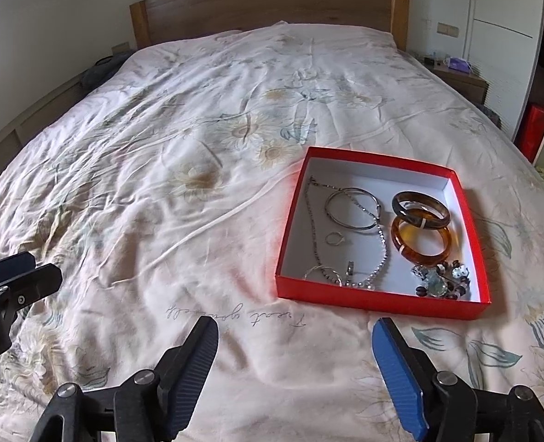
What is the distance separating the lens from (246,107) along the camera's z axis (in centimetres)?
59.7

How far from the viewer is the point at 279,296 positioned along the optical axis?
256mm

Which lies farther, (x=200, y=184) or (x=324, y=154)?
(x=200, y=184)

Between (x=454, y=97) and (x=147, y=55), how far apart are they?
1.547 m

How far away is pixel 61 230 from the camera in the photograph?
372mm

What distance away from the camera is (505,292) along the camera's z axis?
21.9 cm

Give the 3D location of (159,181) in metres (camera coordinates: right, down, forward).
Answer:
(-0.175, -0.063, 0.413)

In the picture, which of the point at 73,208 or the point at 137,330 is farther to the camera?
the point at 73,208

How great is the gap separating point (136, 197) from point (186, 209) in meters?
0.100

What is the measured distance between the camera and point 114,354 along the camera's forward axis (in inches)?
8.91

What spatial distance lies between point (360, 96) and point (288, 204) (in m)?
0.428

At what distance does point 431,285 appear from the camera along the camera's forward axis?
245 millimetres

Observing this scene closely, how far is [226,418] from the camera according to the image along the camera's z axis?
17.2cm

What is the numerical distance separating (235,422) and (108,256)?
263mm

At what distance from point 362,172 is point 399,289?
0.581 ft

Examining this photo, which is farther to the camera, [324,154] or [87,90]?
[87,90]

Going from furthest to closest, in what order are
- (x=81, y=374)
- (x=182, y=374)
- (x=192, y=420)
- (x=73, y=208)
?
(x=73, y=208)
(x=81, y=374)
(x=192, y=420)
(x=182, y=374)

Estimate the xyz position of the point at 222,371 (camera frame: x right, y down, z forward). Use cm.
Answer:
(-4.3, 12.2, 20.7)

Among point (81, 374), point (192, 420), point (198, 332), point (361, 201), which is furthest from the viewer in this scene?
point (361, 201)

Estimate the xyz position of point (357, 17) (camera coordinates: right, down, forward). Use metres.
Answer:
(0.507, -1.335, 1.426)

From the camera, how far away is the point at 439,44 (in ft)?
4.858

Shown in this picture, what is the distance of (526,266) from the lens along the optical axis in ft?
0.743

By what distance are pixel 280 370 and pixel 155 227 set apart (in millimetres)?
250
